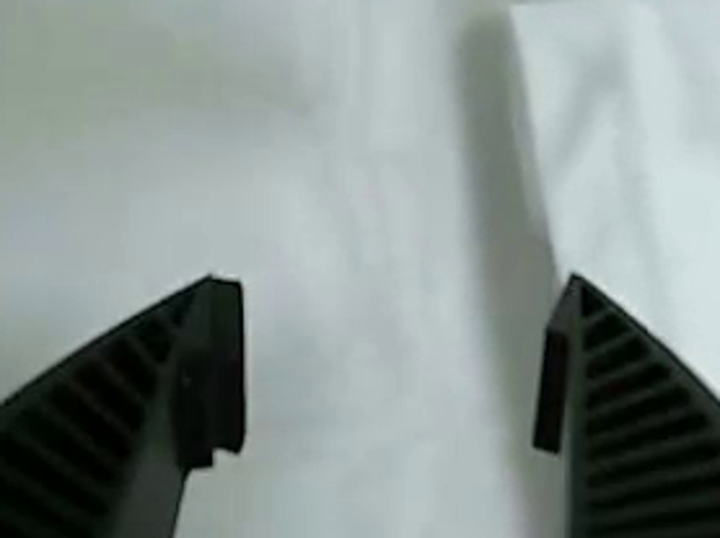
the spot at pixel x=195, y=518 z-depth ... 187 millimeters
camera depth of the spot at pixel x=22, y=451 ... 103 millimeters
the spot at pixel x=529, y=27 distance to camera ... 156 millimeters
range to the spot at pixel x=661, y=422 ... 107 millimeters
camera-to-spot at pixel x=708, y=340 distance ... 171 millimeters
the spot at pixel x=32, y=104 to the spot at pixel x=22, y=451 dist ... 72 millimeters
distance camera to the spot at pixel x=229, y=164 ... 164 millimeters
camera-to-spot at pixel x=32, y=104 distance ... 161 millimeters
